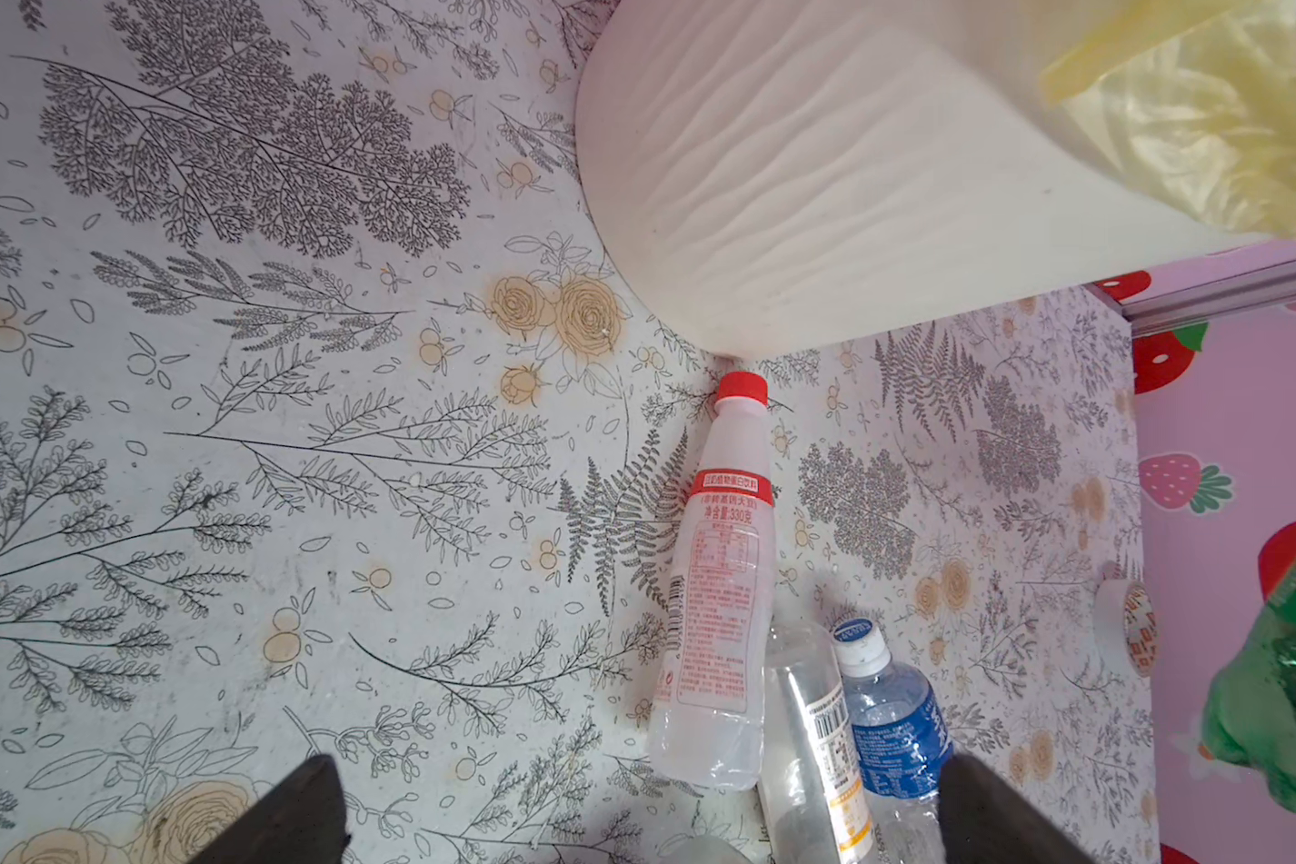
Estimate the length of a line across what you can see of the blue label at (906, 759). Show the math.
Real size: about 4.8 cm
Edge pixels: (892, 723), (922, 797)
Size in the image = sqrt((922 - 892)^2 + (797 - 723)^2) = 80 px
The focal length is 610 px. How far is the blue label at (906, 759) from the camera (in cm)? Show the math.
Depth = focal length * real size / size in the image = 610 * 4.8 / 80 = 36.6 cm
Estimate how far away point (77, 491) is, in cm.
21.6
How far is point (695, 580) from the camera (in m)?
0.307
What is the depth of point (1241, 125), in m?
0.144
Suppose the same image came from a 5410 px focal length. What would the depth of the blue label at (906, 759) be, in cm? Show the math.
Depth = focal length * real size / size in the image = 5410 * 4.8 / 80 = 324.6 cm
